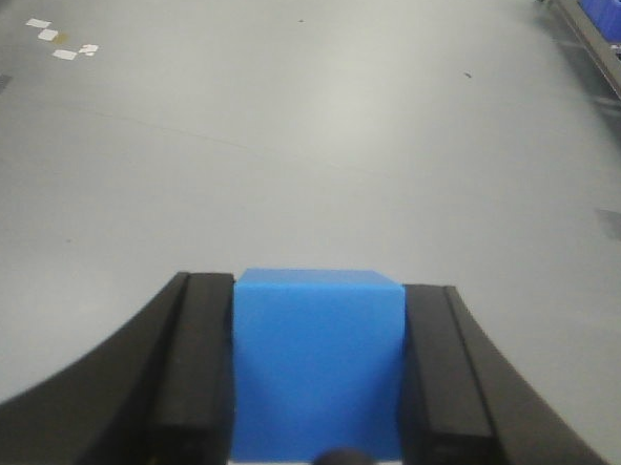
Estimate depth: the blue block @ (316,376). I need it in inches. 4in, roughly.
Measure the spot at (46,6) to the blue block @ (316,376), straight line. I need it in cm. Best guess: 210cm.
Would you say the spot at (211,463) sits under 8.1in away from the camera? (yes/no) yes
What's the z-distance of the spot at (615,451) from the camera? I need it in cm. About 117cm from the camera.
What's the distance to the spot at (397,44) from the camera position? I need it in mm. Close to 2081mm.
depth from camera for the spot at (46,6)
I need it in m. It's roughly 1.80m from the lens.
